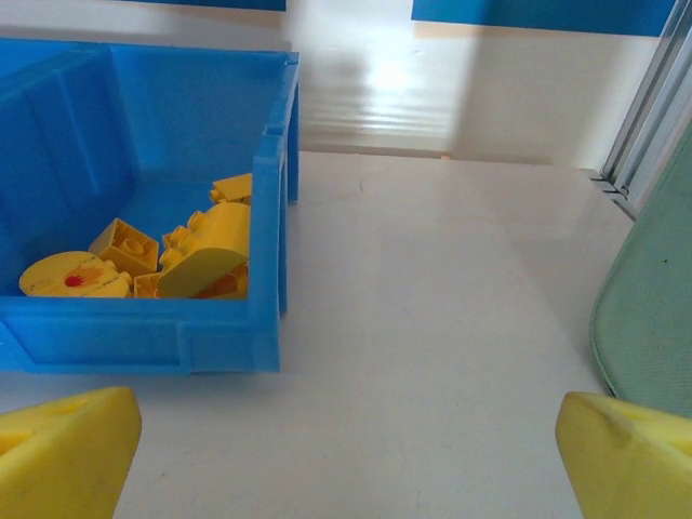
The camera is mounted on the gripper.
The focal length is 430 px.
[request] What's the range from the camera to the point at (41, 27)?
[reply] About 418 mm.
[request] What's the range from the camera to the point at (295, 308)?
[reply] About 261 mm.
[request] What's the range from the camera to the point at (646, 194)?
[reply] About 470 mm.
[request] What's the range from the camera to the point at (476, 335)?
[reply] About 253 mm.
